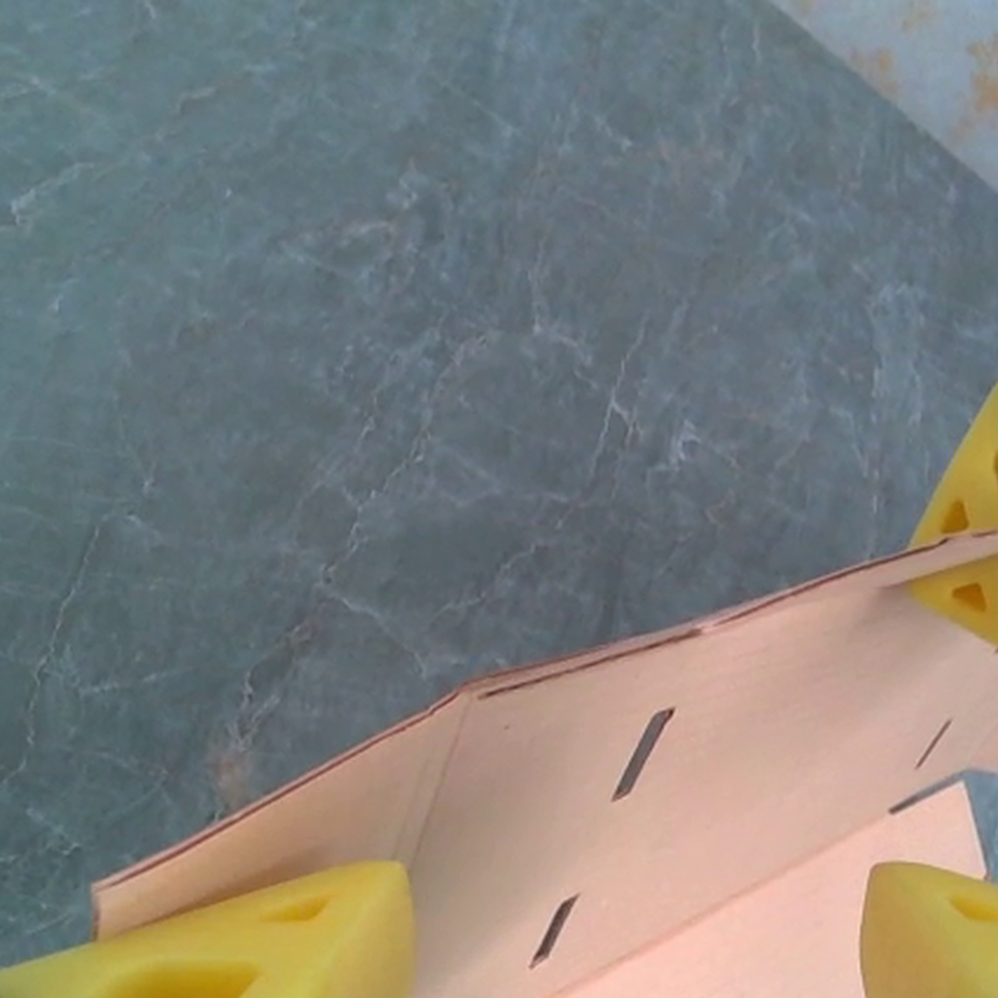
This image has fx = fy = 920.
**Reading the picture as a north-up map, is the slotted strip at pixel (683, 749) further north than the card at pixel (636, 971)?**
yes

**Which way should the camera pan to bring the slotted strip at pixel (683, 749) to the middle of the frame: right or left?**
right

